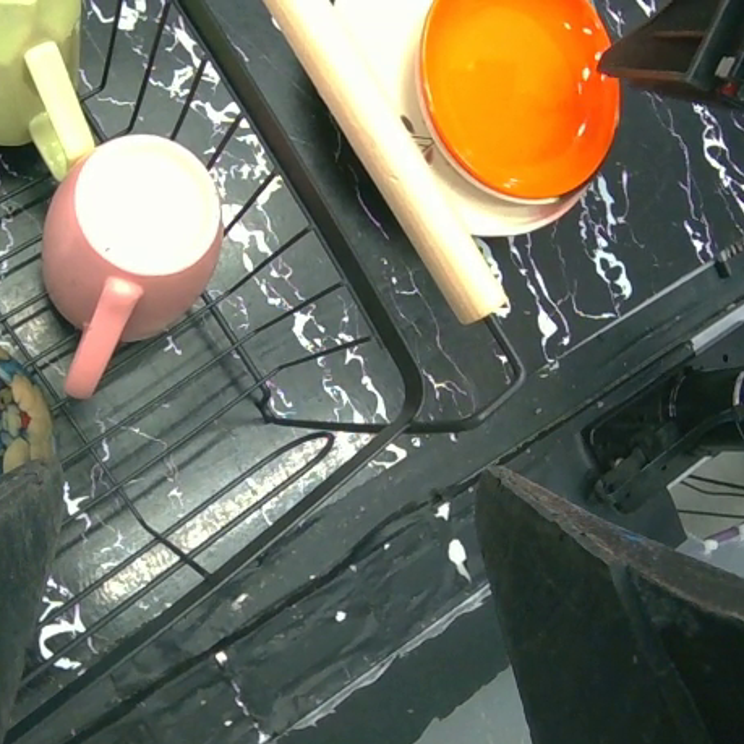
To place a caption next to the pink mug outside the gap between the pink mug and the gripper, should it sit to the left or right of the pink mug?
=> left
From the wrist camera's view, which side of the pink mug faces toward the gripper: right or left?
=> right
